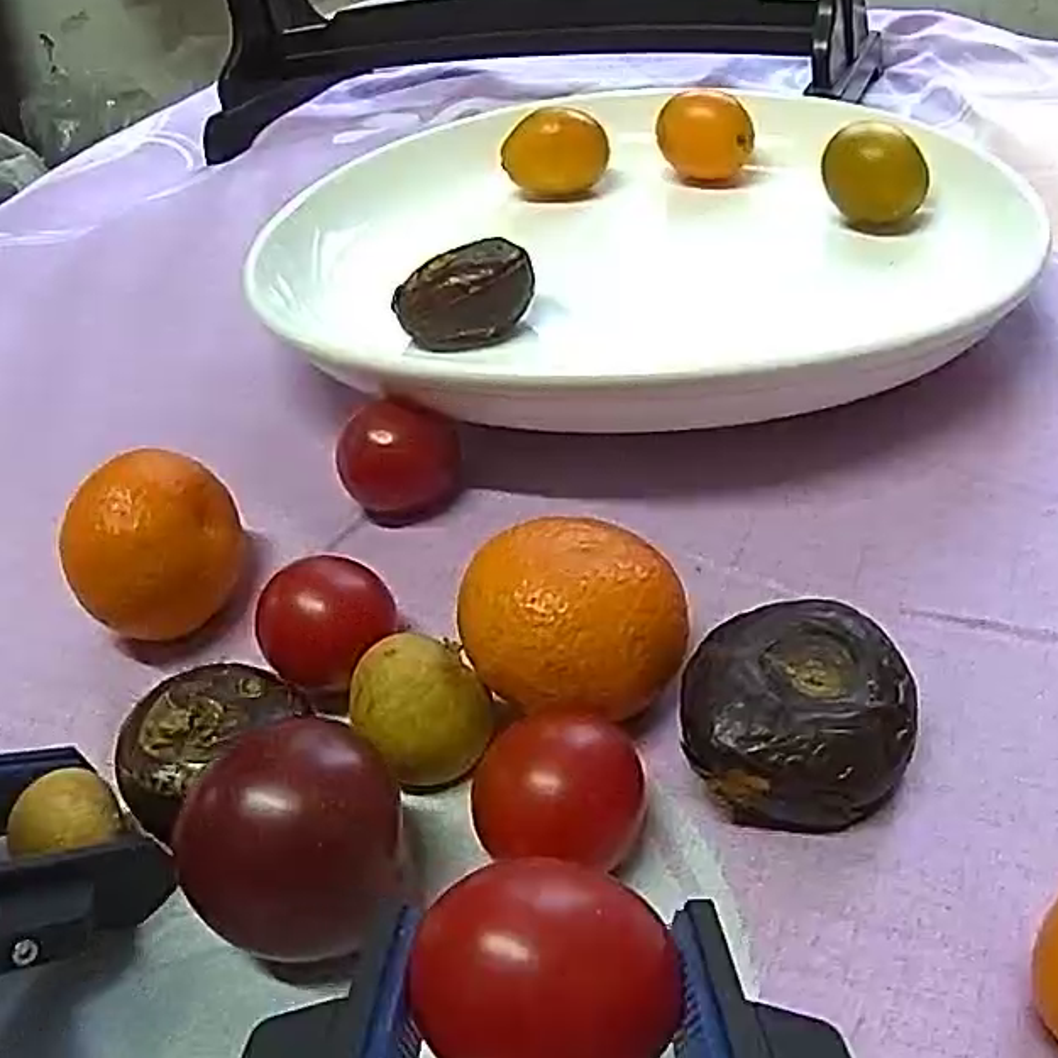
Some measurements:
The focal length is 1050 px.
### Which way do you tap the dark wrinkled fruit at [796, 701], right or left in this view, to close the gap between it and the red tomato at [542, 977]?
left

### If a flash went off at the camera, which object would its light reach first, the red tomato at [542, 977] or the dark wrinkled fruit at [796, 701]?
the red tomato

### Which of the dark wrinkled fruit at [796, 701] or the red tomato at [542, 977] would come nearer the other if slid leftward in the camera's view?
the dark wrinkled fruit

